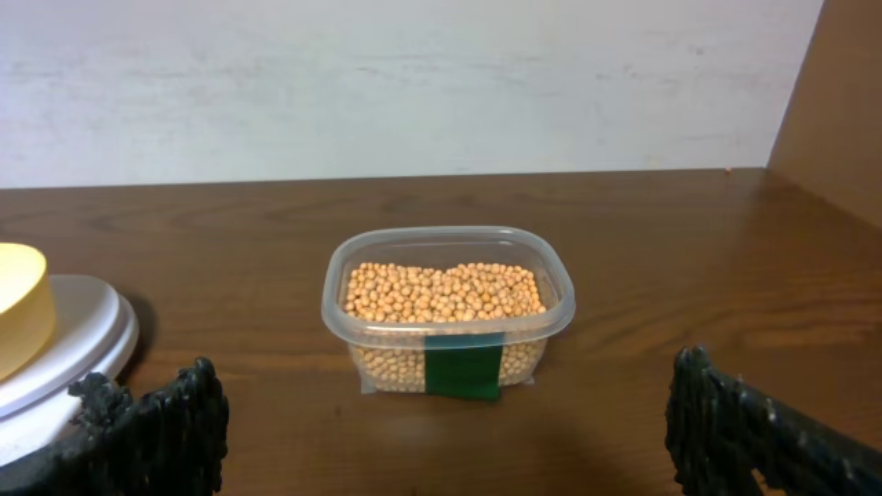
If I put my fingers on the left side of the green label seen at (460, 365), from the camera's view, are they between the green label seen at (460, 365) and the yellow scoop seen at (25, 291)?
=> yes
If the arm picks up the yellow scoop seen at (25, 291) and sets it down on the green label seen at (460, 365), is its sideways motion in the image leftward?
=> no
